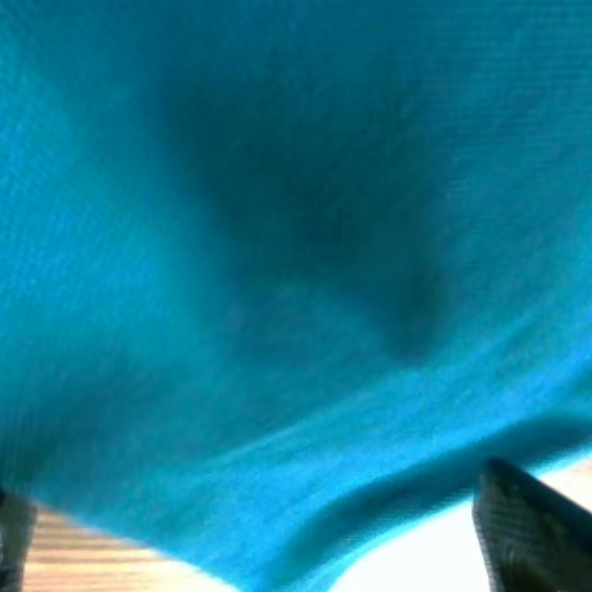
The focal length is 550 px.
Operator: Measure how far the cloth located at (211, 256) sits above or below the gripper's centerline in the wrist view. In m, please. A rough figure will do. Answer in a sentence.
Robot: In the tool frame, the up-or-down offset from the tool line to the cloth located at (211, 256) is 0.04 m up.
